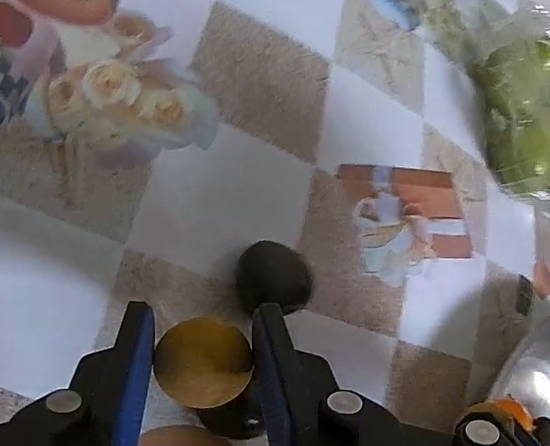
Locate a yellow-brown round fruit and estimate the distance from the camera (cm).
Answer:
[203, 365], 11.4 cm

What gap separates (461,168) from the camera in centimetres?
26.6

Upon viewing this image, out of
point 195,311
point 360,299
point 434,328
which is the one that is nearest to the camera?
point 195,311

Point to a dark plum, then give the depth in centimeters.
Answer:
(274, 275), 16.2 centimeters

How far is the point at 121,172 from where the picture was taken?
16.1cm

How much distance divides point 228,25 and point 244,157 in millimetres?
64

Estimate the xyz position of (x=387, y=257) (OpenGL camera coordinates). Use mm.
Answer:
(55, -17, -219)

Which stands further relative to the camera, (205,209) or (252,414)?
(205,209)

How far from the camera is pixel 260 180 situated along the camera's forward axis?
19.0cm

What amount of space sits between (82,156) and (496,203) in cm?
25.1

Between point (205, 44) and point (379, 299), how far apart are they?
14.0 cm

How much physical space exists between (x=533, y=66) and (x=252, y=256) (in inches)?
10.03

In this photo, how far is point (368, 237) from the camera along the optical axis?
0.215 m

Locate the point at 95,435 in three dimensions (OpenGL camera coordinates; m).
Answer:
(-0.030, -0.039, -0.071)

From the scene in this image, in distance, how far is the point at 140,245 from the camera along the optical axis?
0.525 feet

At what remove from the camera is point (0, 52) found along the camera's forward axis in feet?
0.465

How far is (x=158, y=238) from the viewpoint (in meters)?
0.164

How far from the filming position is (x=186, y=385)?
115mm

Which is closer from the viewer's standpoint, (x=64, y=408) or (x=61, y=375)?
(x=64, y=408)
